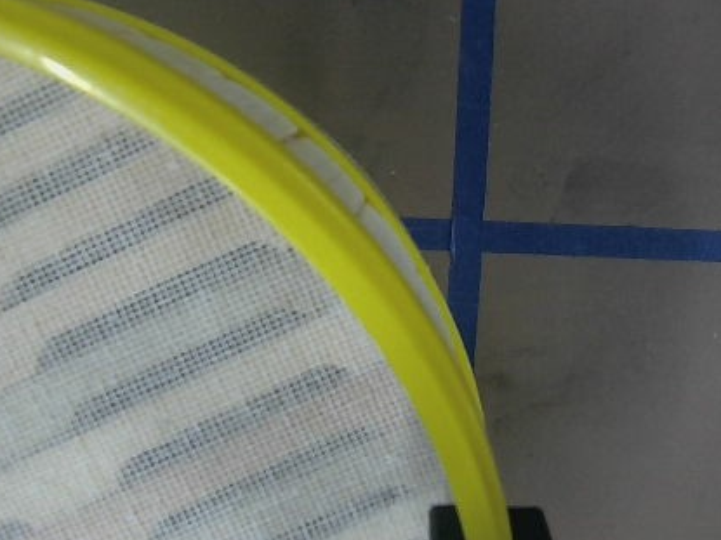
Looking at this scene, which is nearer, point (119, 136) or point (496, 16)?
point (119, 136)

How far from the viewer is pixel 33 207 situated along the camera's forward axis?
0.502 feet

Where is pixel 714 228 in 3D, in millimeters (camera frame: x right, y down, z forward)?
(109, -13, 239)

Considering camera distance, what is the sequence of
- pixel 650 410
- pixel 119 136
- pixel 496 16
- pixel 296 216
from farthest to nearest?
pixel 650 410 → pixel 496 16 → pixel 119 136 → pixel 296 216

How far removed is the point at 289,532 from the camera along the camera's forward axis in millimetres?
166

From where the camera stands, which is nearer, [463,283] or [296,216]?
[296,216]

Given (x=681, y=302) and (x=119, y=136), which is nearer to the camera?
(x=119, y=136)

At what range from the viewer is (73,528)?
16.8 cm

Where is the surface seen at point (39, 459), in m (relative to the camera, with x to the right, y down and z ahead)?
(-0.063, 0.037, 0.165)

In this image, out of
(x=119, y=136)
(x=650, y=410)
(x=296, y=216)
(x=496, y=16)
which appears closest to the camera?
(x=296, y=216)

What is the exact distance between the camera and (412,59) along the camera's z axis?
23.4 cm

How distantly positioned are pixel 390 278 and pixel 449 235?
0.416 ft

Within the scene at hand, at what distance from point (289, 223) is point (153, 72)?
2.8 centimetres

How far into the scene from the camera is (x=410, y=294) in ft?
0.405

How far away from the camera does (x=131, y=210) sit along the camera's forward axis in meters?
0.152

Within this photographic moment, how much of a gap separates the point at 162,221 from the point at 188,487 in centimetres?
5.4

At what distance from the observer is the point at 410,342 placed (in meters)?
0.122

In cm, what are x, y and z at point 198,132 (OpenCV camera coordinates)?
(-2.3, -1.9, 11.6)

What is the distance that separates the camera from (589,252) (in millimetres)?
243

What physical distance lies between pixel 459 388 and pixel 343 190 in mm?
36

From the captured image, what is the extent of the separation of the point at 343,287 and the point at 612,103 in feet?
0.484

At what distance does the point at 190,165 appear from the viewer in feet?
0.491

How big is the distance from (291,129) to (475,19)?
0.398 feet
